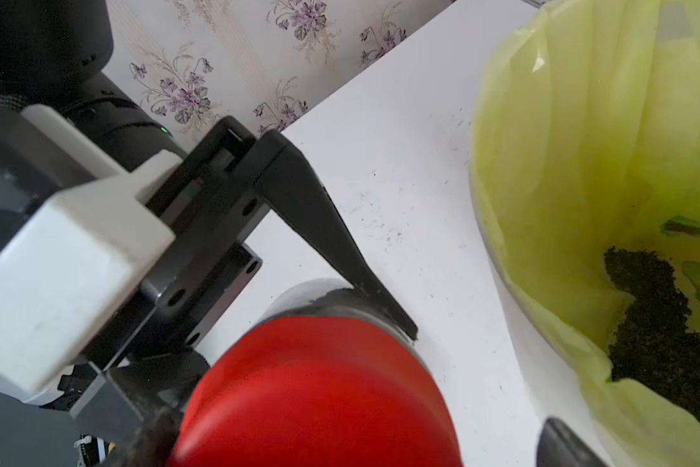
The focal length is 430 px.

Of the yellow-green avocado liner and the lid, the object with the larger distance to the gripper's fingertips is the yellow-green avocado liner.
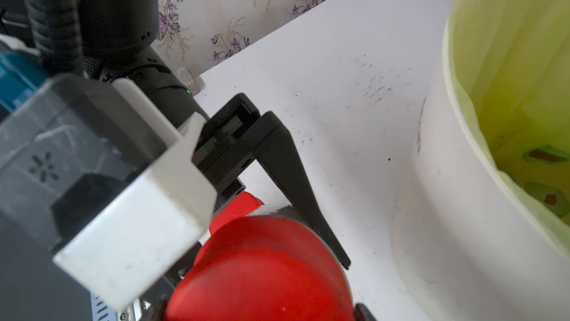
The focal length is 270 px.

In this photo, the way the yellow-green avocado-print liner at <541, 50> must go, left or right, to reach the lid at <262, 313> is left.
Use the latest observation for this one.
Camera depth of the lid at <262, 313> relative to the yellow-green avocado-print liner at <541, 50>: closer.
